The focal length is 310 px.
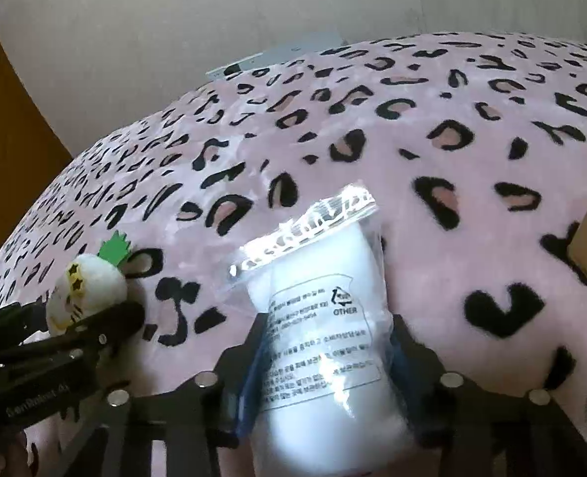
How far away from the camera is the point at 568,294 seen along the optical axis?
8.4 centimetres

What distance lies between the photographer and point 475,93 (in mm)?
193

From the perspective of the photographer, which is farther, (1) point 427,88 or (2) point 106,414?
(1) point 427,88

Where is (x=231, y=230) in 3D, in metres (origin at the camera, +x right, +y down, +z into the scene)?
(-0.037, -0.005, 0.178)

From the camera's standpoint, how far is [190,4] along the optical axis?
813 mm

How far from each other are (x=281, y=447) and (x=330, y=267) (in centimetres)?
6.7

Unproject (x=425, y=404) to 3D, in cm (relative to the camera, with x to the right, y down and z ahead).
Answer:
(3.3, 4.3, 6.6)

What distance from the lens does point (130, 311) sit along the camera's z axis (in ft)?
0.504

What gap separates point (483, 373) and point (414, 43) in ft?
1.211

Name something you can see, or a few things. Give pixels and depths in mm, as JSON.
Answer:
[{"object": "plush toy", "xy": [85, 284], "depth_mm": 142}, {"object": "printed label", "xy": [328, 334], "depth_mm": 95}]

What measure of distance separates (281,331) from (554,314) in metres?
0.106

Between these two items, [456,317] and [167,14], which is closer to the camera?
[456,317]

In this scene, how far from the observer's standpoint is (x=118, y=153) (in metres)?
0.400

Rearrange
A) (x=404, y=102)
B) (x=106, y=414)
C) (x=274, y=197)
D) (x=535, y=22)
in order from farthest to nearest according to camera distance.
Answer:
(x=535, y=22) → (x=404, y=102) → (x=274, y=197) → (x=106, y=414)

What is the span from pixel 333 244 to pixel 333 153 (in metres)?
0.090

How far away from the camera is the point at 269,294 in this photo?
0.126 metres

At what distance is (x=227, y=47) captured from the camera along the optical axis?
95.3 centimetres

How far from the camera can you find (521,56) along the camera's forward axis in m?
0.218
